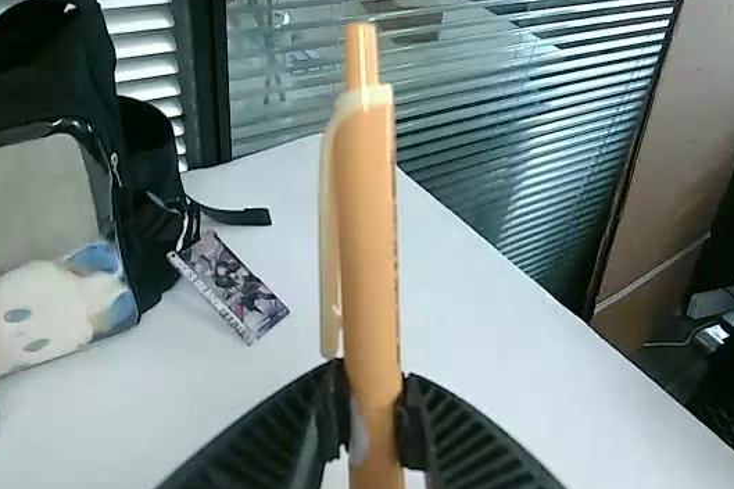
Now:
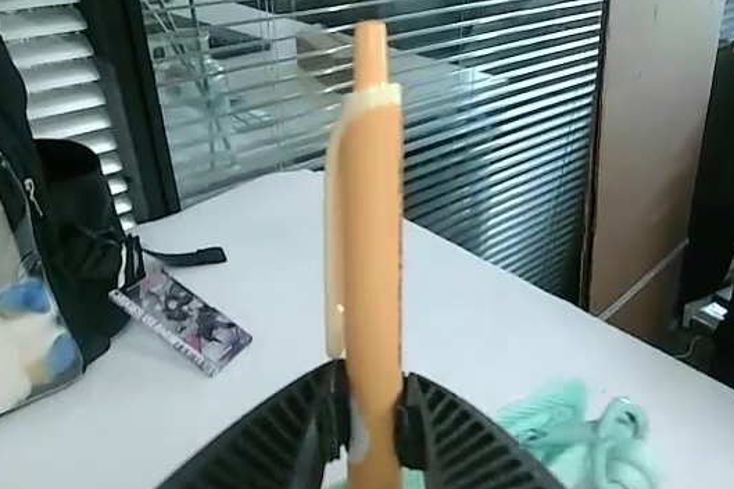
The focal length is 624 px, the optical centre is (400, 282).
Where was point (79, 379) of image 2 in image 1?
[134, 330]
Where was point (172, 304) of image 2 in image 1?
[221, 271]
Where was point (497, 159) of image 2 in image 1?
[538, 134]
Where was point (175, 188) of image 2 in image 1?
[229, 137]
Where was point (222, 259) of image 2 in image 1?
[268, 221]
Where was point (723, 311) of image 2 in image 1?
[724, 335]
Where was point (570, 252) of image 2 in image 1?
[593, 228]
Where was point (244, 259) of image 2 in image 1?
[288, 223]
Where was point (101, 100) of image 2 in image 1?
[173, 46]
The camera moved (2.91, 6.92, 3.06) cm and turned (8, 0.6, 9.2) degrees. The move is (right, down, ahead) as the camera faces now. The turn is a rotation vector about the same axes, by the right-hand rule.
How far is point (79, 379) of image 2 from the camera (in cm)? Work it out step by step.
In image 1: (134, 330)
Lens distortion: small
Without the rotation = (134, 330) rotated by (-8, -0.6, -9.2) degrees = (138, 463)
Disparity in y = 463 − 379 = 84 px
Pixels from centre = 463 − 282 = 181 px
Depth = (focal length × move down − pixels from centre × move ahead) / disparity = (624 × 6.92 − 181 × 3.06) / 84 = (4318.08 − 553.86) / 84 = 3764.22 / 84 = 44.8 cm
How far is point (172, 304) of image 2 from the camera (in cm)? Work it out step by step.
In image 1: (221, 271)
Lens distortion: small
Without the rotation = (221, 271) rotated by (-8, -0.6, -9.2) degrees = (220, 388)
Disparity in y = 388 − 304 = 84 px
Pixels from centre = 388 − 282 = 106 px
Depth = (focal length × move down − pixels from centre × move ahead) / disparity = (624 × 6.92 − 106 × 3.06) / 84 = (4318.08 − 324.36) / 84 = 3993.72 / 84 = 47.5 cm
